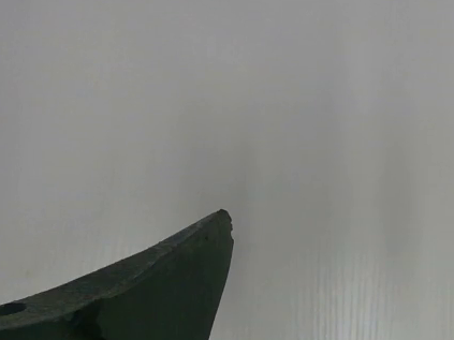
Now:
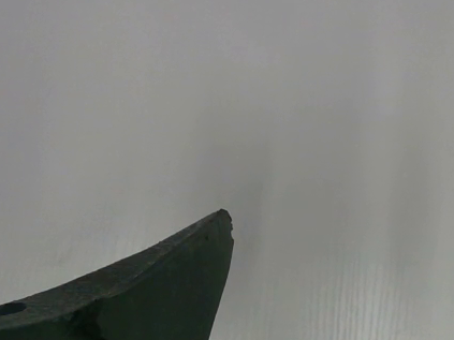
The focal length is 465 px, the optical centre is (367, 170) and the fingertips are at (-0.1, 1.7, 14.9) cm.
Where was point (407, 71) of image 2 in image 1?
[379, 69]
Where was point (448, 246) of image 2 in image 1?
[430, 244]
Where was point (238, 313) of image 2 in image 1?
[224, 310]
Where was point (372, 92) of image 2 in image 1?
[346, 91]
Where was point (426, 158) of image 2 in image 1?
[404, 158]
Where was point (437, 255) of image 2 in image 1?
[419, 254]
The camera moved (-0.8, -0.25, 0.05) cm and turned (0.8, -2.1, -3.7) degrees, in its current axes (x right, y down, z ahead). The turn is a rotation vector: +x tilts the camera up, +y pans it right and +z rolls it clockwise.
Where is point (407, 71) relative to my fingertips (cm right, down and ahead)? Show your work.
In image 1: (379, 69)
Lens distortion: small
With the camera's turn undone = (379, 69) rotated by (-0.8, 2.1, 3.7) degrees = (402, 77)
Disparity in y = 77 - 71 = 6 px, too small to triangulate
Depth ≈ 35.3 cm
Right of the camera = (x - centre x) × depth / focal length = (407 - 367) × 35.3 / 465 = 3.0 cm
Down from the camera = (y - centre y) × depth / focal length = (71 - 170) × 35.3 / 465 = -7.5 cm
From the fingertips = (right, down, depth) - fingertips = (3.0, -7.5, 35.3) - (-0.1, 1.7, 14.9) = (3.1, -9.2, 20.4) cm
Is that point where the fingertips would close? no
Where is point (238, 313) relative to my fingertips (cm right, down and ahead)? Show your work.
In image 1: (224, 310)
Lens distortion: small
With the camera's turn undone = (224, 310) rotated by (-0.8, 2.1, 3.7) degrees = (233, 307)
Disparity in y = 307 - 313 = -6 px, too small to triangulate
Depth ≈ 27.7 cm
Right of the camera = (x - centre x) × depth / focal length = (238 - 367) × 27.7 / 465 = -7.7 cm
Down from the camera = (y - centre y) × depth / focal length = (313 - 170) × 27.7 / 465 = 8.5 cm
From the fingertips = (right, down, depth) - fingertips = (-7.7, 8.5, 27.7) - (-0.1, 1.7, 14.9) = (-7.6, 6.8, 12.8) cm
Is that point where the fingertips would close? no
